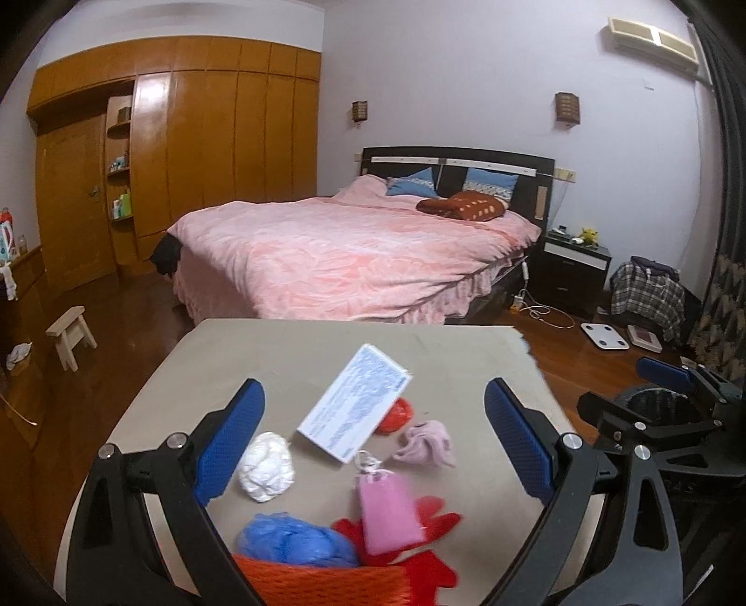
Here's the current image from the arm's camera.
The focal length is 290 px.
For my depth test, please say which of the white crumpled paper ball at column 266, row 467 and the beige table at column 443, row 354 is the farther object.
the beige table
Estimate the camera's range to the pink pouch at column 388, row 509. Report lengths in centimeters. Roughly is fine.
about 18 cm
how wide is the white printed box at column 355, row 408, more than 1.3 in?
yes
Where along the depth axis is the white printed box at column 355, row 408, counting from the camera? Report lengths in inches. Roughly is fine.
about 10 in
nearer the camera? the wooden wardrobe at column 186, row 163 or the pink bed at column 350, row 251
the pink bed
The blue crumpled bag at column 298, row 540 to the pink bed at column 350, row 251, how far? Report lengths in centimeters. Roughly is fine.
about 70 cm
